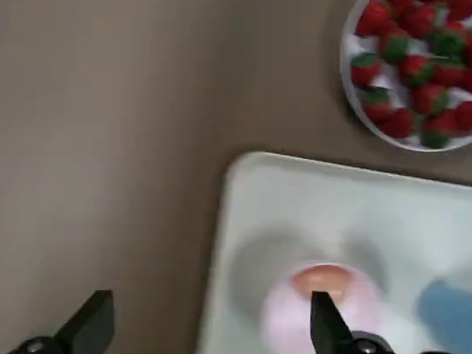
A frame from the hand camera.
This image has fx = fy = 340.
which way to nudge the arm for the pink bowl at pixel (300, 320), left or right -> Right
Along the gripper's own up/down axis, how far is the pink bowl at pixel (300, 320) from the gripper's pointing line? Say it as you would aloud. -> Down five inches
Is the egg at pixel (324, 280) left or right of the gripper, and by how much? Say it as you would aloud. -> Right four inches
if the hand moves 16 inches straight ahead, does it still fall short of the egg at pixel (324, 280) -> No
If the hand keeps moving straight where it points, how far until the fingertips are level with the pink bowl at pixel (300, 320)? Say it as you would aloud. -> Eight inches
